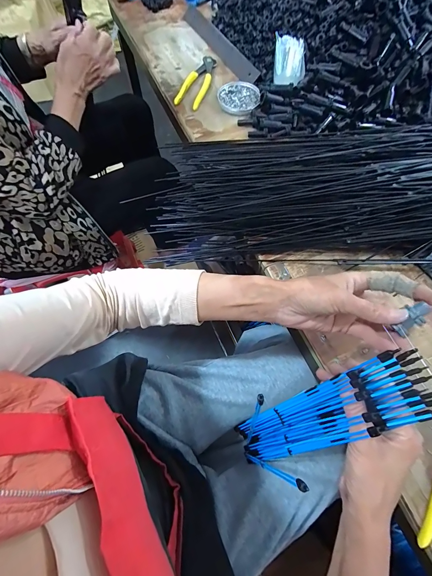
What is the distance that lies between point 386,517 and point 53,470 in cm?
28.1

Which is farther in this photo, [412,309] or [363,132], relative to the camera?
[363,132]

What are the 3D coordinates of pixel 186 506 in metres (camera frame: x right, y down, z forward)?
(-0.043, 0.313, 0.395)

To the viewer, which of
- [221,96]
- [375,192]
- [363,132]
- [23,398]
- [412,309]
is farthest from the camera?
[221,96]

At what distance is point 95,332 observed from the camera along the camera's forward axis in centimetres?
35.5

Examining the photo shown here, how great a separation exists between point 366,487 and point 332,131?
1.849ft

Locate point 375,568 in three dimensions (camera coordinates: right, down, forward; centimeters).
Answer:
(13.7, 24.1, 23.7)

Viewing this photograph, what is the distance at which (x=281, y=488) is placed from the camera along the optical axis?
37.9cm

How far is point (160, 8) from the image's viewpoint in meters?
0.712

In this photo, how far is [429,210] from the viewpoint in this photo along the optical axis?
1.335 feet

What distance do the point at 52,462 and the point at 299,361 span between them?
336 mm

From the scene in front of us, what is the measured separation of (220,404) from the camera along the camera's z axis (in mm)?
422

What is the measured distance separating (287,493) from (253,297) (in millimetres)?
281

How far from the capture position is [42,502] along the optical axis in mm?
171

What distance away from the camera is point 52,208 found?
1.759 feet

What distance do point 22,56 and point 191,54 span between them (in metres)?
0.370

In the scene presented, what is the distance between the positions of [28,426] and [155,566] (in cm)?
15.2

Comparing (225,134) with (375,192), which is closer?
(375,192)

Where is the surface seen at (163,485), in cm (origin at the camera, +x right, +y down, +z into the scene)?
(-7.4, 27.7, 38.6)

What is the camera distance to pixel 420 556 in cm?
70.4

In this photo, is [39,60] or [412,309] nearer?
[412,309]

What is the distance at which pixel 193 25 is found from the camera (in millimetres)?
684

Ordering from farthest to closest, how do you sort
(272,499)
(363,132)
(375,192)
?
(363,132)
(375,192)
(272,499)
